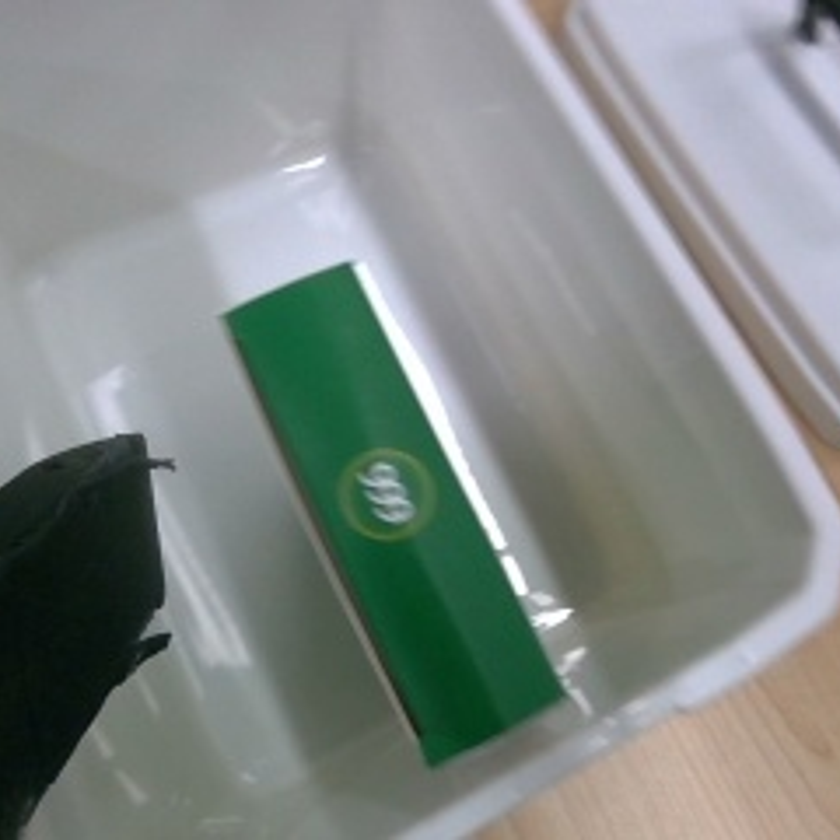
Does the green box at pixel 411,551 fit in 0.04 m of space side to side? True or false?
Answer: true
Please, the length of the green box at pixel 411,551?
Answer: It's about 9.0 cm long.
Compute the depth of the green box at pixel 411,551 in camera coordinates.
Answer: The depth is 13.4 cm.
